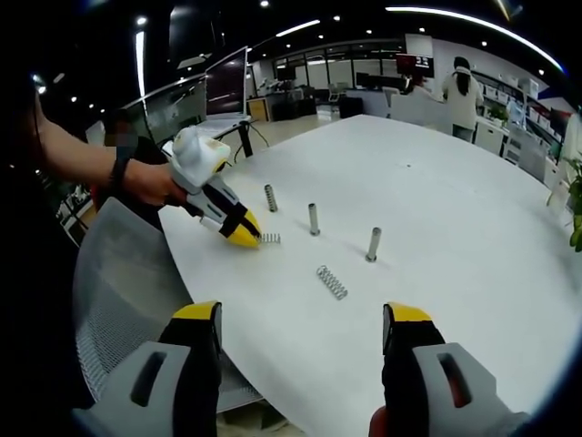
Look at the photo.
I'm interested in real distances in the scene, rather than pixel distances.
Measured point to point, the point at 331,74 and the point at 175,112 are 4.71 m apart.
The distance between the lens and the point at 318,167 is 0.51 m.
The camera is separated from the point at 331,74 by 4.34 m.
Comparing how far the point at 355,200 and the point at 321,89 are from the camera, the nearer is the point at 355,200.
The point at 175,112 sits 4.17 m from the camera.
